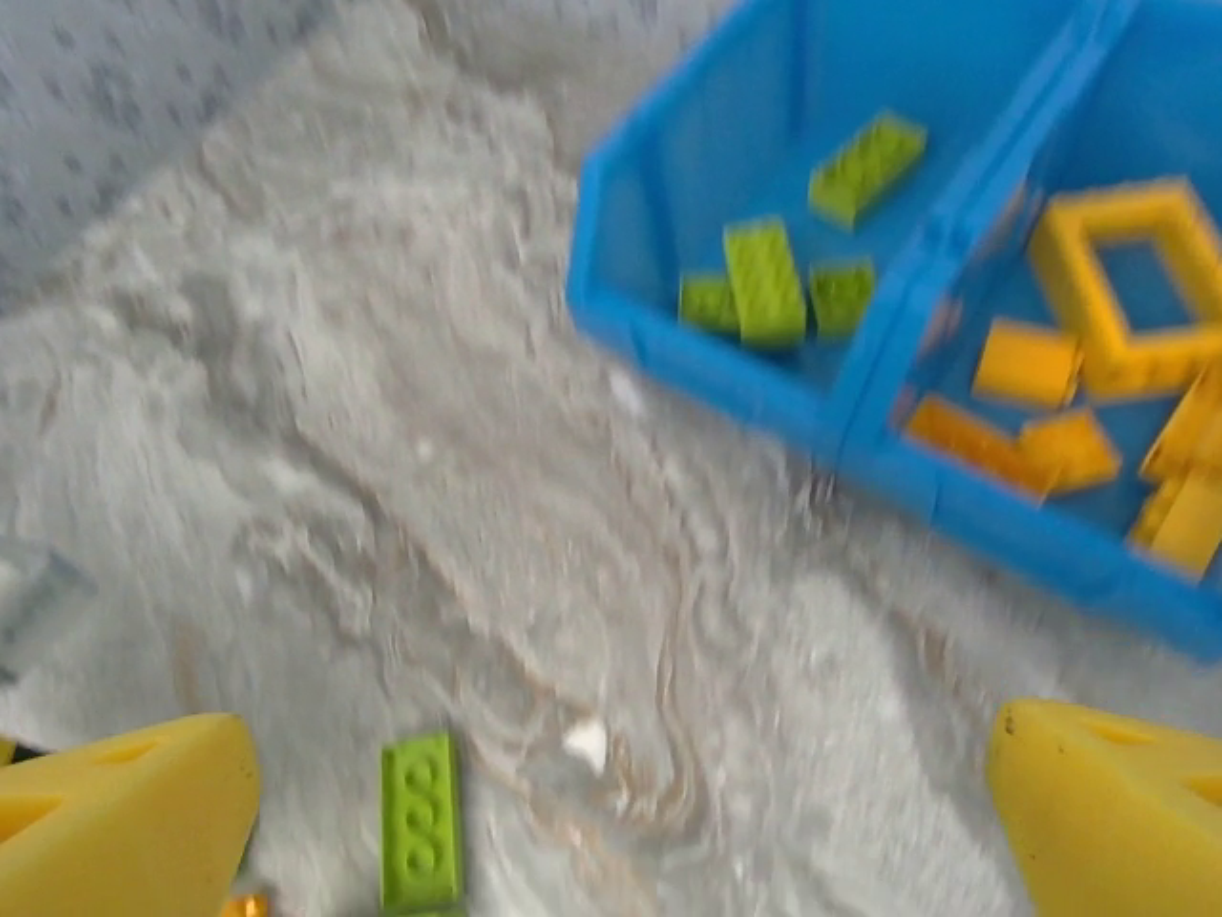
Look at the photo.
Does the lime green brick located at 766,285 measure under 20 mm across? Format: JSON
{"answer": false}
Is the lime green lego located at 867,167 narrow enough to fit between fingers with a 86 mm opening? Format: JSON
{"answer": true}
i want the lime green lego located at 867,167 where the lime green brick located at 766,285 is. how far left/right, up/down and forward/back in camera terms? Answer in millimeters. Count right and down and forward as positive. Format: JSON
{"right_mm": -66, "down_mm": 77, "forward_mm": -43}
